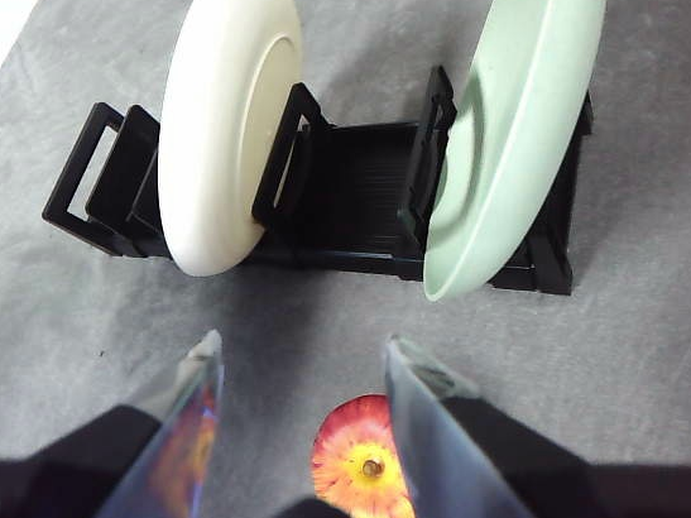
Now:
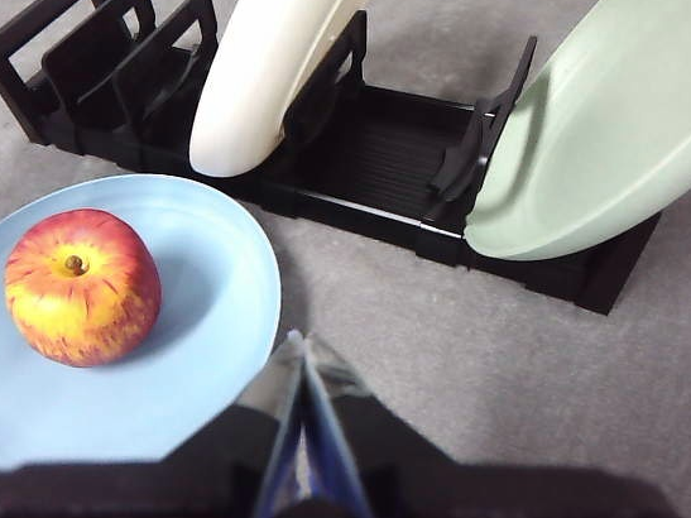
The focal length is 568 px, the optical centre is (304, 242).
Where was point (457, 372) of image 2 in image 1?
hidden
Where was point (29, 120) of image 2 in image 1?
[101, 244]
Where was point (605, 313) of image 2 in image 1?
[568, 293]
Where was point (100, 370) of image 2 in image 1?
hidden
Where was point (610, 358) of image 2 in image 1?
[575, 337]
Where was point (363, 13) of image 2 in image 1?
[299, 84]
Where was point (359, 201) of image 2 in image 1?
[349, 240]
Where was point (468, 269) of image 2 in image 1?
hidden
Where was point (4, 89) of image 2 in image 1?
[74, 233]
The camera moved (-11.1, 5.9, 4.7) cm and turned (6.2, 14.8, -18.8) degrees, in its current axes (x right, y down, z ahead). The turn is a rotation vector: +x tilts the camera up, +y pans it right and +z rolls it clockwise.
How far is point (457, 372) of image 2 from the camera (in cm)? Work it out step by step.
Match in image 1: hidden, so can't triangulate
Depth by eye ≈ 27.7 cm
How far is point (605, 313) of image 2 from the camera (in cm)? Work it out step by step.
Match in image 1: (568, 293)
Lens distortion: small
With the camera's turn undone = (568, 293) rotated by (-6.2, -14.8, 18.8) degrees = (374, 404)
Parallax in x = 374 - 605 = -231 px
Pixels from centre = 374 - 304 = 70 px
Depth = (focal length × move right - pixels from centre × move ahead) / parallax = (568 × (-11.1) - 70 × 4.7) / (-231) = (-6304.8 - 329) / (-231) = -6633.8 / (-231) = 28.7 cm
